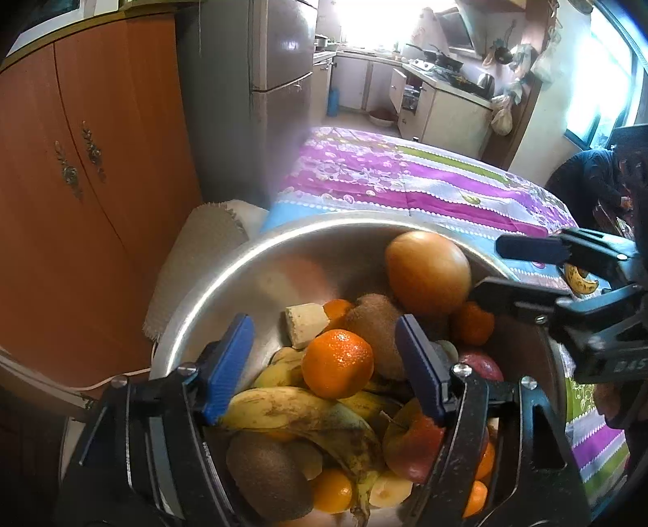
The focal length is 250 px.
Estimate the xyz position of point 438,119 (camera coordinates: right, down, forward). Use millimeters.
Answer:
(835, -1031, 1457)

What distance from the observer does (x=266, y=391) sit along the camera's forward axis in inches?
5.46

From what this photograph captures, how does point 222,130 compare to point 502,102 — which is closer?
point 222,130

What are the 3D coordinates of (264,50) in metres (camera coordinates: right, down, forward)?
(-0.179, -0.652, 0.545)

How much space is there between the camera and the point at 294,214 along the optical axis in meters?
0.328

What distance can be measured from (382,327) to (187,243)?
30.39 inches

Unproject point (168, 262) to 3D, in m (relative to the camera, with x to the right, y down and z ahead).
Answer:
(-0.500, -0.003, 0.699)

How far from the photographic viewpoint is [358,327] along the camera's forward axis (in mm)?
172

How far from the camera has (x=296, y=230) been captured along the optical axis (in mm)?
195

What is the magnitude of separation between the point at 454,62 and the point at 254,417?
2864mm

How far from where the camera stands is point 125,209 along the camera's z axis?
1.699 ft

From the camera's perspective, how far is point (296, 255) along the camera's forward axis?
19.8cm

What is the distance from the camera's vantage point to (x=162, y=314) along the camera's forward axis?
609mm

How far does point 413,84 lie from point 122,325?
259.5cm

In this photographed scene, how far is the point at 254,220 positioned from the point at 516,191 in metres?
0.822

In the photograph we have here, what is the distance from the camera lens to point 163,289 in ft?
2.127

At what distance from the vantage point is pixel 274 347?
7.66 inches

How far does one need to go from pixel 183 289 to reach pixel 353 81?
3155 millimetres

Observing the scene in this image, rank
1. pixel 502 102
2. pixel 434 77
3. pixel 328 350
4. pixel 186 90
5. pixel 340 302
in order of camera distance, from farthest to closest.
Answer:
pixel 434 77
pixel 502 102
pixel 186 90
pixel 340 302
pixel 328 350

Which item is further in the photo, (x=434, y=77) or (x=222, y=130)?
(x=434, y=77)

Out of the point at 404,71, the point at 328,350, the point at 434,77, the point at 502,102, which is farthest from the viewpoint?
the point at 404,71

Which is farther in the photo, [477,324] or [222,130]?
[222,130]

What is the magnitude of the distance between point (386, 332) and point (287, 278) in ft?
0.288
